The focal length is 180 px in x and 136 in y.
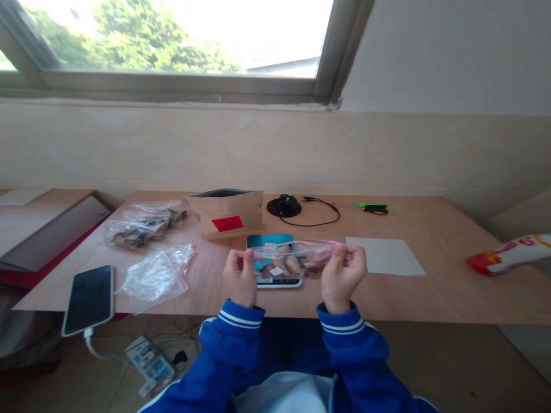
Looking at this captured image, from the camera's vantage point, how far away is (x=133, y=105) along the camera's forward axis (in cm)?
45.6

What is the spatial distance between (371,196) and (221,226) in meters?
0.602

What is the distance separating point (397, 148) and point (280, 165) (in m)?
0.359

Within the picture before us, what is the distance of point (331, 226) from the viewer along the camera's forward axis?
1.977ft

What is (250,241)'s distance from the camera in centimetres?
49.8

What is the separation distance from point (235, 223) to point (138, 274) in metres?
0.271

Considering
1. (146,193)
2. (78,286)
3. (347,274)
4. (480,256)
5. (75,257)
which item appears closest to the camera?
(347,274)

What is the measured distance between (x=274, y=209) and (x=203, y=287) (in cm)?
36.6

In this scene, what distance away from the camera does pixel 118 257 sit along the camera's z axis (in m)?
0.456

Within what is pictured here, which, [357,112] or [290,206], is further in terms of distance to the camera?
[290,206]

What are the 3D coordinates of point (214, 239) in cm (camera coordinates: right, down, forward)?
(-17.8, 12.7, 51.8)

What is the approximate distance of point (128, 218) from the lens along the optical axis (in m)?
0.537

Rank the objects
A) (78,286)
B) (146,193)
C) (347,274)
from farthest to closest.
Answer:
(146,193)
(78,286)
(347,274)

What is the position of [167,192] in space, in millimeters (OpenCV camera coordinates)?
(-419, -70, 684)

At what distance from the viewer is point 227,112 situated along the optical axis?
0.480m

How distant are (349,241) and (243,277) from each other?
38.1 cm

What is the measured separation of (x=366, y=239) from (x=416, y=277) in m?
0.156

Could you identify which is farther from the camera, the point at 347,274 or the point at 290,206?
the point at 290,206

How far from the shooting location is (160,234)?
0.508m

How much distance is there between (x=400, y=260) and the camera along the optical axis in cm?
51.1

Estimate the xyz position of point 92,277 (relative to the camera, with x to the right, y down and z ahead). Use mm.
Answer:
(-423, 220, 397)

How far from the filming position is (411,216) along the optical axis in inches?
25.85
